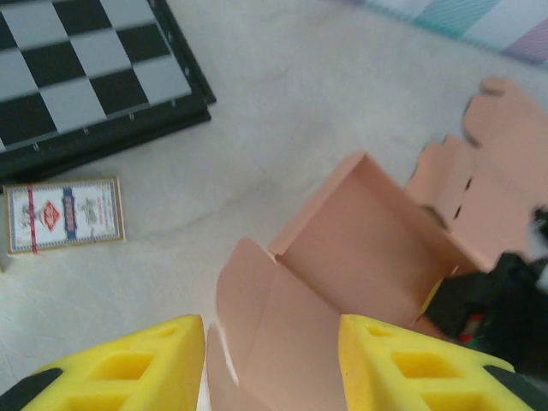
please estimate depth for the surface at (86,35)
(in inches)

11.8 in.

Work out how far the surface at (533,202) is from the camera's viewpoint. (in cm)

46.4 cm.

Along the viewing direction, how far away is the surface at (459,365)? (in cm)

6.3 cm.

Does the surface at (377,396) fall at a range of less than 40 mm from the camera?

No.

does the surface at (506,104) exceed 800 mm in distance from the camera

No.

